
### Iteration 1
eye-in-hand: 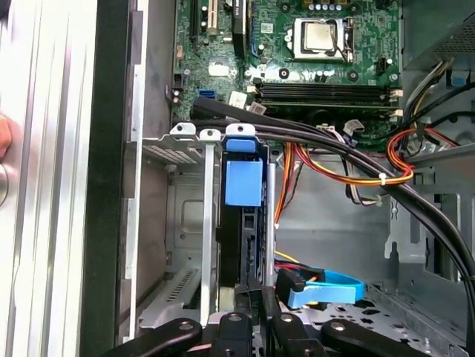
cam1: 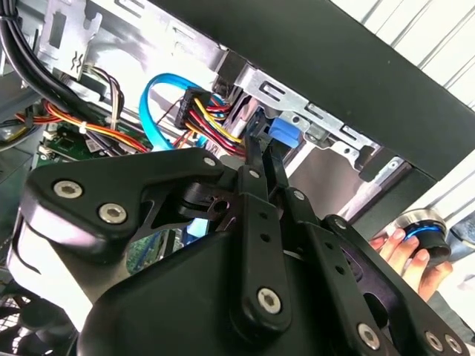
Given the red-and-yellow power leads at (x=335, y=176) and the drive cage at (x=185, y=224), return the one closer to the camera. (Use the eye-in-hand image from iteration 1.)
red-and-yellow power leads

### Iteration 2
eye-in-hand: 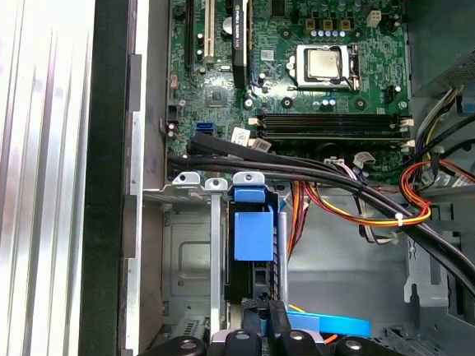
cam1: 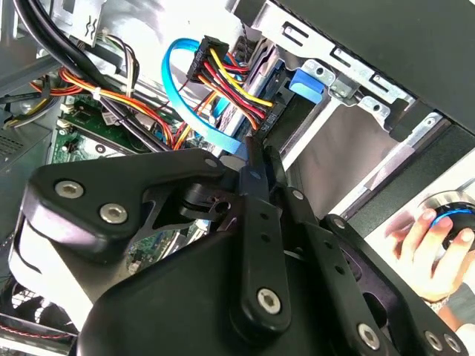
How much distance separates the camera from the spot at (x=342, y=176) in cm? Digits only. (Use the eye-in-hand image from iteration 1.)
23.6
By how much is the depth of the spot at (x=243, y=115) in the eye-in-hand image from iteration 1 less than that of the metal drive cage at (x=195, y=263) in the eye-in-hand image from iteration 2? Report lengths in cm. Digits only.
7.9
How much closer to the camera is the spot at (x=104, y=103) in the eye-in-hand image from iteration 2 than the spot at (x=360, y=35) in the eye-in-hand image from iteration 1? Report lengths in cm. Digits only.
15.2
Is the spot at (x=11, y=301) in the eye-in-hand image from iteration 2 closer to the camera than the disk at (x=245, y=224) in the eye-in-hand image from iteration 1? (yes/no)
no
